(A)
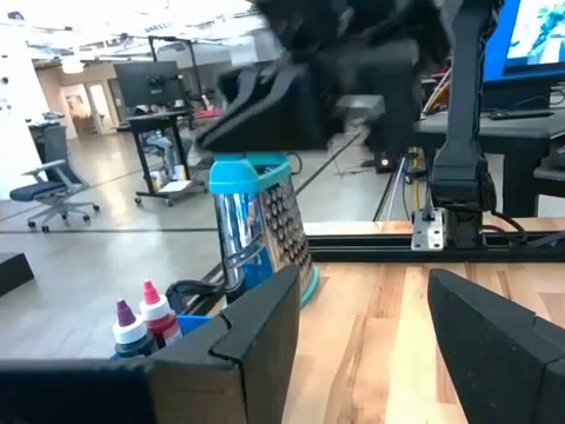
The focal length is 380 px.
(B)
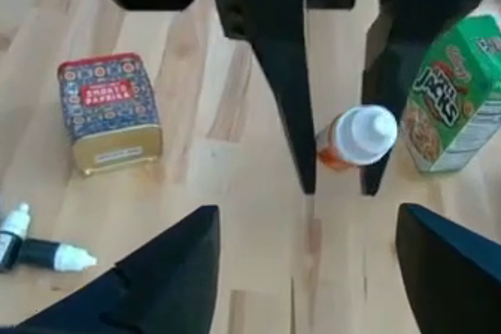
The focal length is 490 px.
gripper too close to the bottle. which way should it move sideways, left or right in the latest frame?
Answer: Left
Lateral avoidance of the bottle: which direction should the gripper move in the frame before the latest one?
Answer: Right
